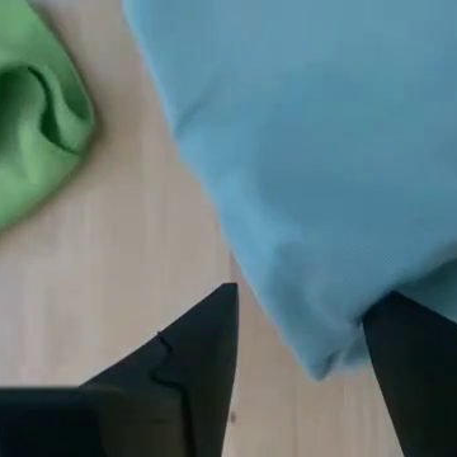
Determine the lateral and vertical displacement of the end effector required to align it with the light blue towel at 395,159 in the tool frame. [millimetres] It needs 30 mm to the right and 33 mm up.
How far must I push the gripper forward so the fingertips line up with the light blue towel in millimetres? Close to 30 mm.
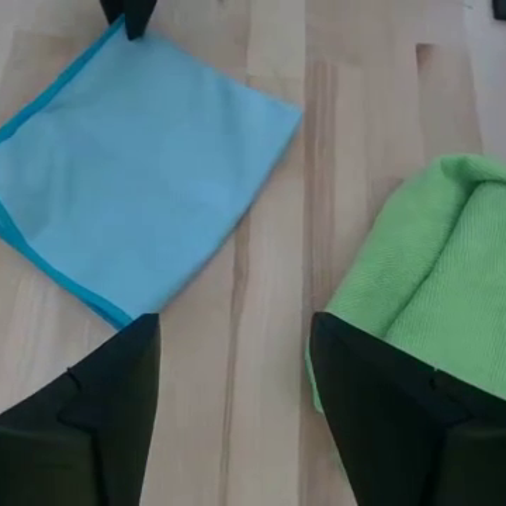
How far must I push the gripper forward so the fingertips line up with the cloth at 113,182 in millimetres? Close to 226 mm.
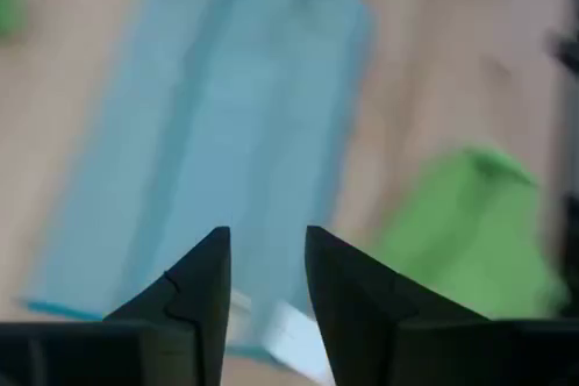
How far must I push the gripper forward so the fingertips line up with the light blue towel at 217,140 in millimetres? Close to 183 mm.
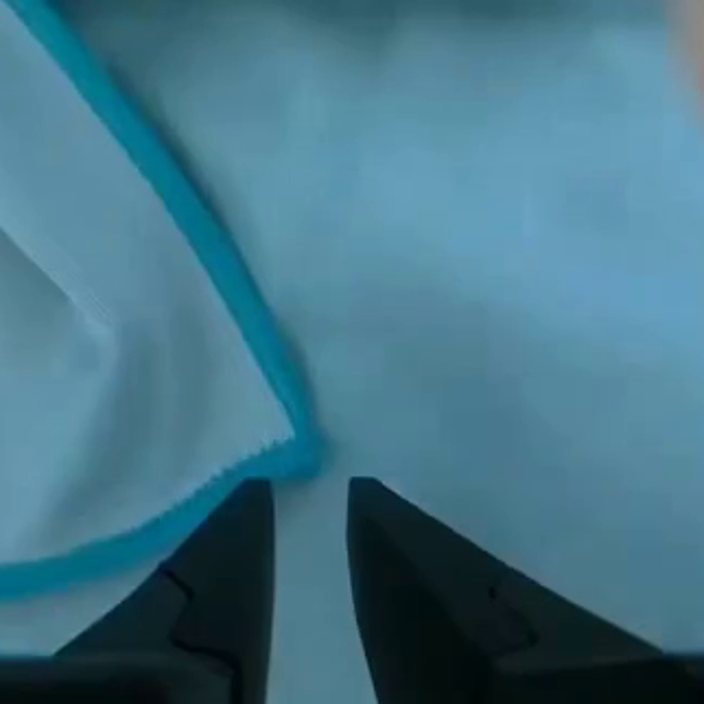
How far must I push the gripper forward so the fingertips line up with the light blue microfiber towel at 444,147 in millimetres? Close to 64 mm.
